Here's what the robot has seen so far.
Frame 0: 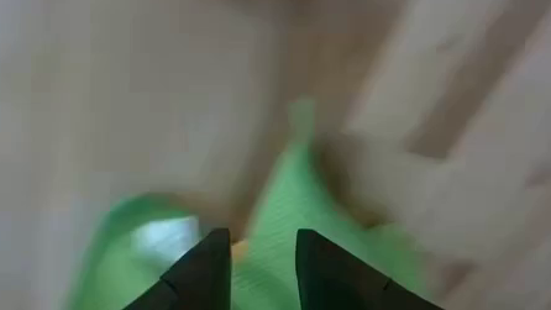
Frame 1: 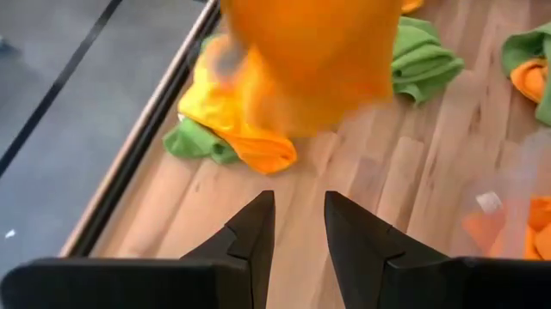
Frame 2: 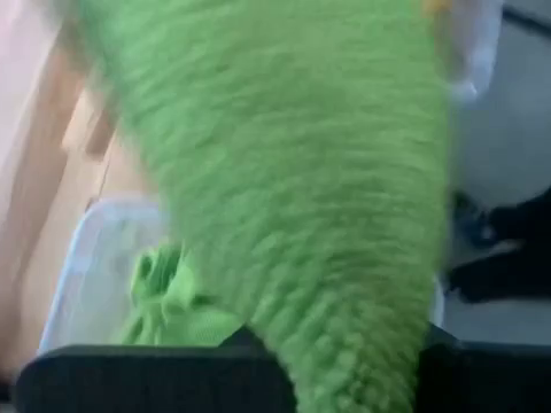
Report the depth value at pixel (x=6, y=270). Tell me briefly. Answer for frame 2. Pixel (x=6, y=270) has a depth from the camera of 367 mm.
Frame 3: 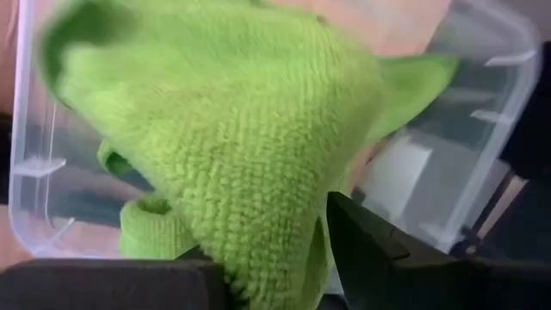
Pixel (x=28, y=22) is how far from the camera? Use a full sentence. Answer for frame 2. The estimated depth of pixel (x=28, y=22) from the camera is 396 mm.
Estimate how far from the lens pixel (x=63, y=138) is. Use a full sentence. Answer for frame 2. The estimated depth of pixel (x=63, y=138) from the camera is 389 mm.
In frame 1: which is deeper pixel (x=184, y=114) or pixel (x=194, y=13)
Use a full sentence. In terms of distance to the camera, between pixel (x=184, y=114) and pixel (x=194, y=13) the larger belongs to pixel (x=194, y=13).
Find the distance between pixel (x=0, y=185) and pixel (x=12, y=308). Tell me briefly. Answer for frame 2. As the crow flies, pixel (x=0, y=185) to pixel (x=12, y=308) is 121 mm.
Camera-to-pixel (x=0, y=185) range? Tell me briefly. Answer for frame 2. Pixel (x=0, y=185) has a depth from the camera of 374 mm.
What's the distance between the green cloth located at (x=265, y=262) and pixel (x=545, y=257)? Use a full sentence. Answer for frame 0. The distance of the green cloth located at (x=265, y=262) from pixel (x=545, y=257) is about 127 mm.
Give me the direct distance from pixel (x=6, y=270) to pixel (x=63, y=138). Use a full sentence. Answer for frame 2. In the real scene, pixel (x=6, y=270) and pixel (x=63, y=138) are separated by 141 mm, point to point.
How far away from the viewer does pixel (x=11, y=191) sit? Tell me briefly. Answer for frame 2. The camera is separated from pixel (x=11, y=191) by 375 mm.
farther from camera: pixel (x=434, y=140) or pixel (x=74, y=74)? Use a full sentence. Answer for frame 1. Between pixel (x=434, y=140) and pixel (x=74, y=74), the one lying at greater depth is pixel (x=74, y=74).
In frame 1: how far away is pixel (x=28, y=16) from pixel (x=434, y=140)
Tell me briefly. The distance of pixel (x=434, y=140) from pixel (x=28, y=16) is about 2532 mm.
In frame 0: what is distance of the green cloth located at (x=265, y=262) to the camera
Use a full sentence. The green cloth located at (x=265, y=262) has a depth from the camera of 162 mm.
